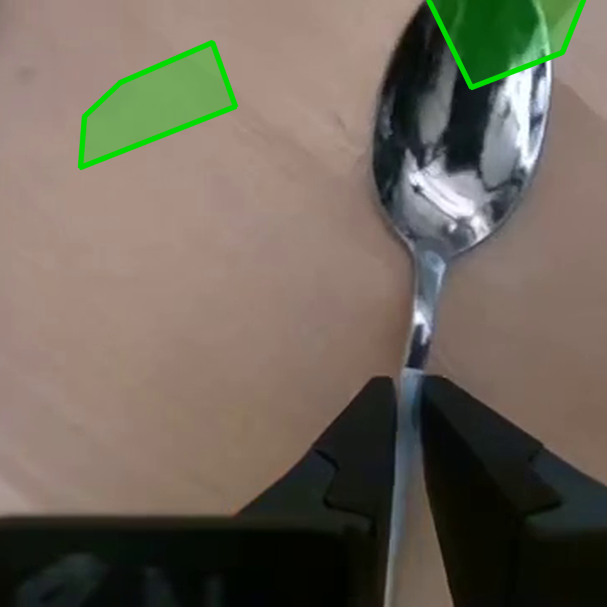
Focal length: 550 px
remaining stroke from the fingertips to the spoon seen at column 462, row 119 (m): 0.016
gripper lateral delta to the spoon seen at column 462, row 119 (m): right 0.009
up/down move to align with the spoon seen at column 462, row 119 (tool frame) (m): up 0.052
